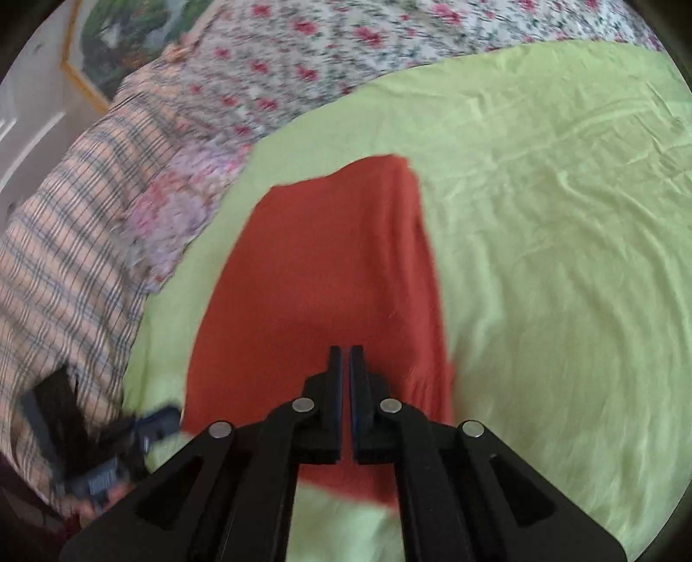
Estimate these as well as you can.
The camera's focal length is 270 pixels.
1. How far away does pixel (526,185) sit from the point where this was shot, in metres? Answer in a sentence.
In this image, the depth of pixel (526,185) is roughly 0.177 m.
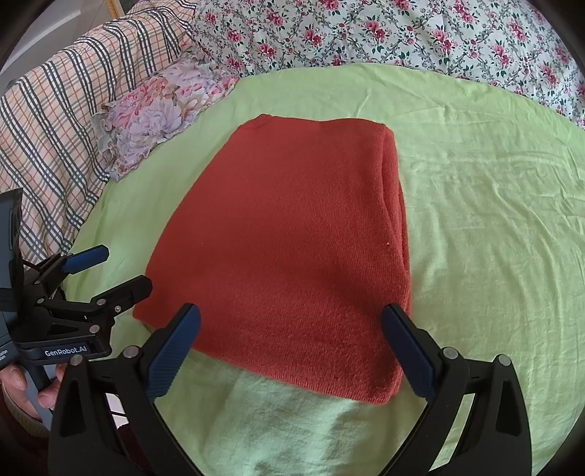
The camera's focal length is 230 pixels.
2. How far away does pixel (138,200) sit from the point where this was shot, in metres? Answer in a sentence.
In this image, the depth of pixel (138,200) is roughly 0.364 m.
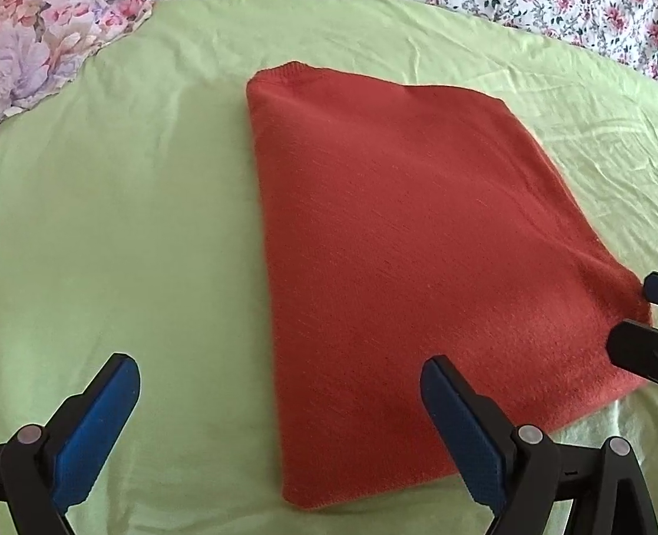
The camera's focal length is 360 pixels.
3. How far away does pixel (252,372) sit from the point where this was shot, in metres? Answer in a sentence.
In this image, the depth of pixel (252,372) is roughly 0.174 m.
